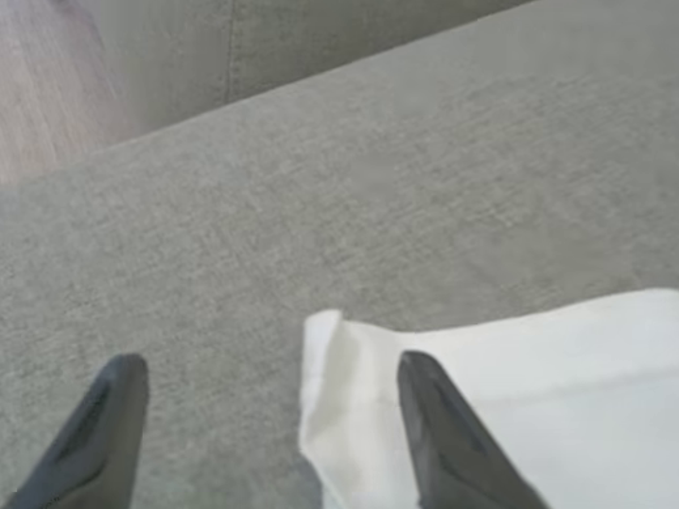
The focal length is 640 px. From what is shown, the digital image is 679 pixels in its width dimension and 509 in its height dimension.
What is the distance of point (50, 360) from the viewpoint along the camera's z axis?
13.0 centimetres

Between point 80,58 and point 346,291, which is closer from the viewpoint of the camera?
point 346,291

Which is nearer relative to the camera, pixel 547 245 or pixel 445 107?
pixel 547 245

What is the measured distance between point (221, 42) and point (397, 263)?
8.38 inches

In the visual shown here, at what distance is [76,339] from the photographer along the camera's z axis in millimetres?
134

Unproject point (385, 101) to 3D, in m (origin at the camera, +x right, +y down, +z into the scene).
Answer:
(0.012, -0.042, 0.184)

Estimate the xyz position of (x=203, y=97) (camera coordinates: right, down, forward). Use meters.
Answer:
(-0.073, -0.083, 0.343)

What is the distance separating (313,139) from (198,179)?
33mm

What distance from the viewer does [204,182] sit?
0.16 metres

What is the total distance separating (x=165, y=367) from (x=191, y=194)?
0.05 metres

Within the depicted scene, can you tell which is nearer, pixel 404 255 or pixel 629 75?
pixel 404 255

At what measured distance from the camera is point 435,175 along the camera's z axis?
0.540 ft

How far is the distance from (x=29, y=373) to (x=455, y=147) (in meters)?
0.12

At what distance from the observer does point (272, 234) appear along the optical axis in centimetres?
15.3

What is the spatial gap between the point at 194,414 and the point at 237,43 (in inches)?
9.23

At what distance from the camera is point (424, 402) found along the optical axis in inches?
3.51

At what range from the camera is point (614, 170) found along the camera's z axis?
164 mm

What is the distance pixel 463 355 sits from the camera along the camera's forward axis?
13.4cm

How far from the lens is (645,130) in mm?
174

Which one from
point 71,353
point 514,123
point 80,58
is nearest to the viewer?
point 71,353

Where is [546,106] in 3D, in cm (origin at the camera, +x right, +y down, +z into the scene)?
(5.4, -3.9, 18.1)

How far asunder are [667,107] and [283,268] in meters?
0.11

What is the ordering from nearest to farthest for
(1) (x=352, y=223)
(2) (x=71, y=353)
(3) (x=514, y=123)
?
(2) (x=71, y=353) < (1) (x=352, y=223) < (3) (x=514, y=123)
